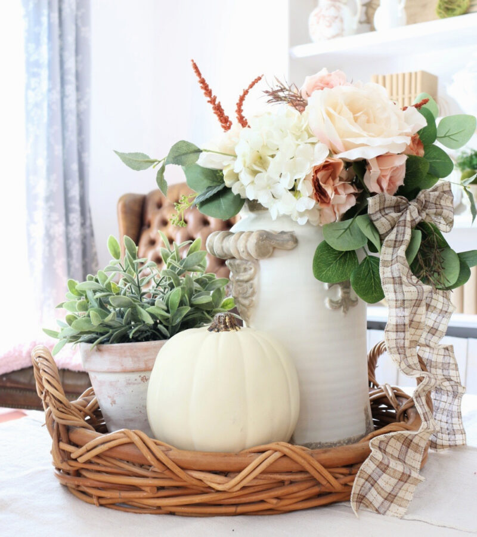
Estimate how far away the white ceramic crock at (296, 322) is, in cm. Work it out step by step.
Opposite edges: (287, 217), (328, 444)
True size ~ 23.0 cm
Size in the image = sqrt((328 - 287)**2 + (444 - 217)**2) = 231 px
Focal length ~ 570 px
Depth = focal length * true size / size in the image = 570 * 23.0 / 231 = 56.8 cm
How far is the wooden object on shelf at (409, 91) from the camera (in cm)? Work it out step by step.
Opposite edges: (373, 81), (435, 75)
True size ~ 22.9 cm
Size in the image = sqrt((435 - 373)**2 + (81 - 75)**2) = 62 px
Depth = focal length * true size / size in the image = 570 * 22.9 / 62 = 210.5 cm
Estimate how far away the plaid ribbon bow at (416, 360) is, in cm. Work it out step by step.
Opposite edges: (425, 189), (406, 512)
True size ~ 28.6 cm
Size in the image = sqrt((425 - 406)**2 + (512 - 189)**2) = 324 px
Depth = focal length * true size / size in the image = 570 * 28.6 / 324 = 50.3 cm
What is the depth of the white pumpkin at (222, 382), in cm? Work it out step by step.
Opposite edges: (147, 390), (299, 390)
True size ~ 13.0 cm
Size in the image = 299 - 147 = 152 px
Depth = focal length * true size / size in the image = 570 * 13.0 / 152 = 48.8 cm
